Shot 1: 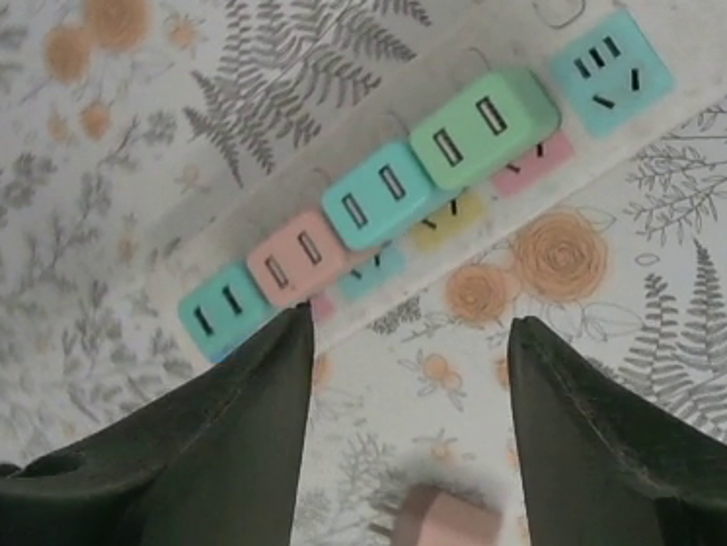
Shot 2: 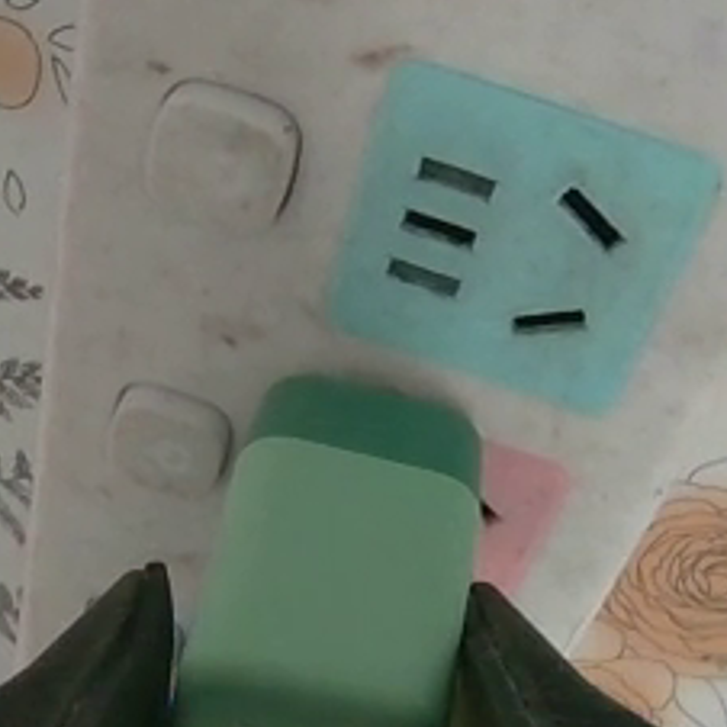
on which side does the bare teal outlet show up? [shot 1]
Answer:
right
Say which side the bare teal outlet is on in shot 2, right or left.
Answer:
right
